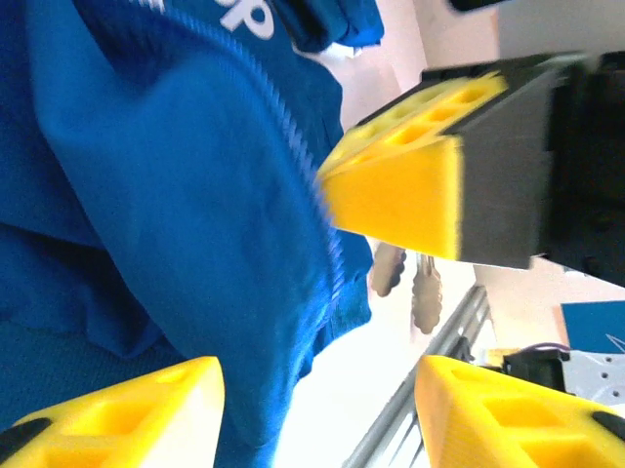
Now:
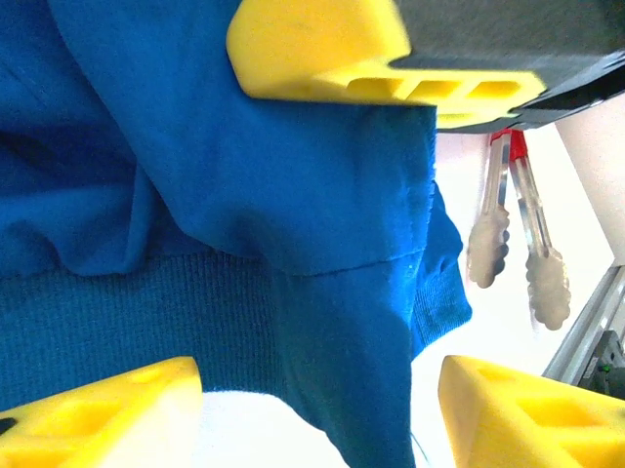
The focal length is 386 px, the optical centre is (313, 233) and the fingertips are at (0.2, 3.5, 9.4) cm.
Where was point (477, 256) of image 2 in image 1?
[379, 270]
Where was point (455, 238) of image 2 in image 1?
[368, 255]
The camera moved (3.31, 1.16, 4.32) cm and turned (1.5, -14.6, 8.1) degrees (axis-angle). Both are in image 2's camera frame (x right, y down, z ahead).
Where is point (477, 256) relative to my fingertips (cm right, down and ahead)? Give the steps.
Match in image 1: (379, 270)
Lens distortion: small
Without the rotation = (379, 270) rotated by (-1.5, 14.6, -8.1) degrees = (493, 266)
Disparity in x = 493 − 477 = 16 px
Pixels from centre = 493 − 313 = 180 px
Depth = (focal length × move right − pixels from centre × move ahead) / disparity = (386 × 3.31 − 180 × 4.32) / 16 = (1277.66 − 777.6) / 16 = 500.06 / 16 = 31.3 cm
Right of the camera ≈ 13.5 cm
Down from the camera ≈ 1.9 cm
From the fingertips = (right, down, depth) − fingertips = (13.5, 1.9, 31.3) − (0.2, 3.5, 9.4) = (13.3, -1.6, 21.9) cm
Would the fingertips close on that exact spot? no
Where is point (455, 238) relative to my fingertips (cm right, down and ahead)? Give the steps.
Match in image 1: (368, 255)
Lens distortion: small
Without the rotation = (368, 255) rotated by (-1.5, 14.6, -8.1) degrees = (478, 251)
Disparity in x = 478 − 455 = 23 px
Pixels from centre = 478 − 313 = 165 px
Depth = (focal length × move right − pixels from centre × move ahead) / disparity = (386 × 3.31 − 165 × 4.32) / 23 = (1277.66 − 712.8) / 23 = 564.86 / 23 = 24.6 cm
Right of the camera = (x − centre x) × depth / focal length = (455 − 313) × 24.6 / 386 = 9.0 cm
Down from the camera = (y − centre y) × depth / focal length = (238 − 233) × 24.6 / 386 = 0.3 cm
From the fingertips = (right, down, depth) − fingertips = (9.0, 0.3, 24.6) − (0.2, 3.5, 9.4) = (8.8, -3.2, 15.2) cm
Would the fingertips close on that exact spot? no
